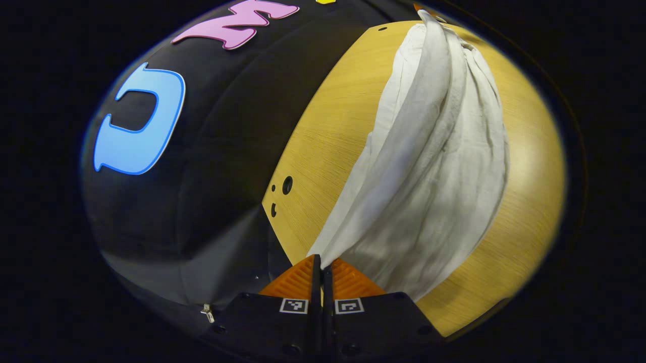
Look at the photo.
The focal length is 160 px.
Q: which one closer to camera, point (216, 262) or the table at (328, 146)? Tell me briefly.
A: The table at (328, 146).
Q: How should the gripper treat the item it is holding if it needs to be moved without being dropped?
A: The gripper should keep the fabric firmly pinched between its fingers and lift it slowly so that it does not slip or snag.
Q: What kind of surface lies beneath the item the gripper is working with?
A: It is a smooth, light yellowish-brown surface with a wood-like appearance.
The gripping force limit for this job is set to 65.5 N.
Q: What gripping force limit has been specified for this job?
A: 65.5 N
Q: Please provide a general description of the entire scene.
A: A gripper with orange fingers and black-and-white square markers holds one end of a pale, creased cloth over a yellowish-brown surface. To the left is a dark area bearing large colourful letter shapes, including a blue one and a pink one. The wide-angle view is surrounded by a black border.
